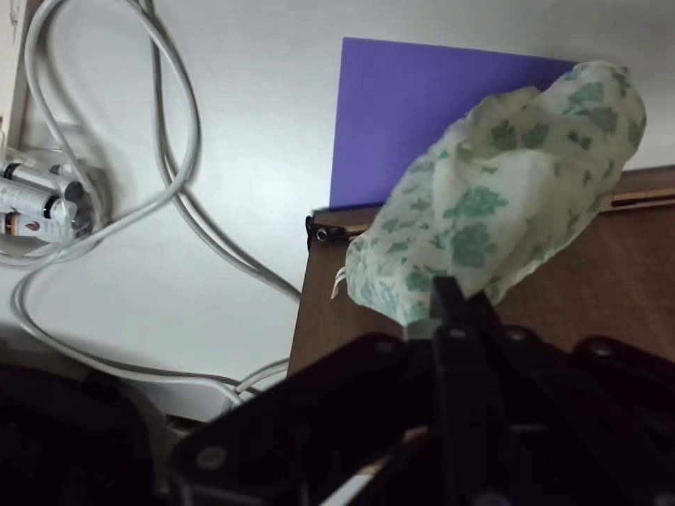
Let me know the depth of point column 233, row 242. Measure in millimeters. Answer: Approximately 556 mm
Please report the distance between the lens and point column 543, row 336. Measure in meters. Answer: Approximately 0.361 m
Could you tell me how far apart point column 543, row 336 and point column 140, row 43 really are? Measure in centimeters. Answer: Approximately 45.0 cm
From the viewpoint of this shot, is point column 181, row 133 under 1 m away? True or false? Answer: True
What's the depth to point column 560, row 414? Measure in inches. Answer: Approximately 3.5 in
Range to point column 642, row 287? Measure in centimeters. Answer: Approximately 37.7 cm
